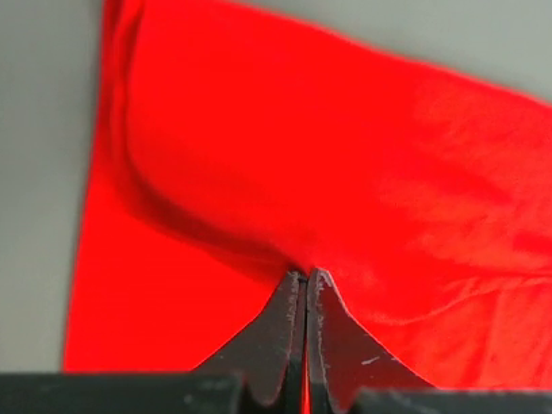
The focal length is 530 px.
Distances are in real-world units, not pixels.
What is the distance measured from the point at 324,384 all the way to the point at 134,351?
0.17 meters

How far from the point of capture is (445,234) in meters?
0.32

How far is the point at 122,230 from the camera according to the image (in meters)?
0.21

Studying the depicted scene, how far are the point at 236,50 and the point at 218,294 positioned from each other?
106 mm

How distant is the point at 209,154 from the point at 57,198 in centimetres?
6.1

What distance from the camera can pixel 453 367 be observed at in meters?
0.35

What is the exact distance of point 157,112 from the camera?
0.21 m

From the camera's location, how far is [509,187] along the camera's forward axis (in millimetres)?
345

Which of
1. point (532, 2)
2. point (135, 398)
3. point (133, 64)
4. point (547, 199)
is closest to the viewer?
point (135, 398)

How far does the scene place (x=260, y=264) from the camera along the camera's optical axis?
0.25 meters

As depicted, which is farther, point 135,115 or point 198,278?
point 198,278

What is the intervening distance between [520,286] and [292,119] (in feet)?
0.79

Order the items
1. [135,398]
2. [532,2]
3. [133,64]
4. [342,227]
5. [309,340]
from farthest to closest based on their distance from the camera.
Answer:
[532,2] → [342,227] → [133,64] → [309,340] → [135,398]

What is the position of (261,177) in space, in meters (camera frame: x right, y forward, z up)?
(-0.006, 0.240, 0.013)

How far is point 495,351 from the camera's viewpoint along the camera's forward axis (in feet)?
1.24

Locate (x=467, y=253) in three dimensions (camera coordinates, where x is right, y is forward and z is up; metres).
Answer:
(0.124, 0.335, -0.030)

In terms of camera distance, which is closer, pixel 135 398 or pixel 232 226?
pixel 135 398

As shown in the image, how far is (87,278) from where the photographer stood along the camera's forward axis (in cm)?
20.7

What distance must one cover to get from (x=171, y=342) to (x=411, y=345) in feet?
0.53

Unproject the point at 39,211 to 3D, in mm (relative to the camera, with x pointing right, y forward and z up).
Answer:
(-85, 194, -2)

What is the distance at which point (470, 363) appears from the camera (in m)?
0.36

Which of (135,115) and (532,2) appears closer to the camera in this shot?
(135,115)

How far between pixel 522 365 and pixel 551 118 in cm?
19.5
